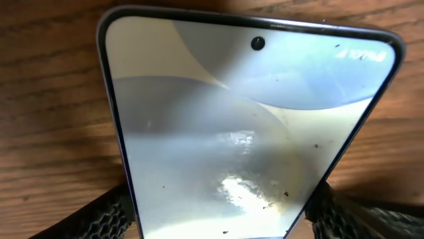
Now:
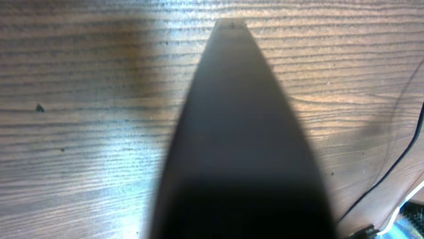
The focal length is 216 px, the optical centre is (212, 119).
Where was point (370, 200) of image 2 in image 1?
out of view
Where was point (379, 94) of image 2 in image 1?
out of view
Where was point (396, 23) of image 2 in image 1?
out of view
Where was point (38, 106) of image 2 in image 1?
out of view
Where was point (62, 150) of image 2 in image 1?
[28, 198]
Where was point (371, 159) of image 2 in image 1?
out of view
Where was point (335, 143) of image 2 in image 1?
out of view
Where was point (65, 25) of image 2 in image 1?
out of view
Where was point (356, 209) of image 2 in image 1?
out of view
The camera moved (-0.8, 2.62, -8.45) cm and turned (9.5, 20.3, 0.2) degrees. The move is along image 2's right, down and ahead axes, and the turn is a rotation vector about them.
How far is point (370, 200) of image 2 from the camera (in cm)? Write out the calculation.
In image 1: out of view, so can't triangulate
Estimated depth: about 45.1 cm
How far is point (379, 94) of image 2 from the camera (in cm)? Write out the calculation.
In image 1: out of view, so can't triangulate
Estimated depth: about 26.2 cm
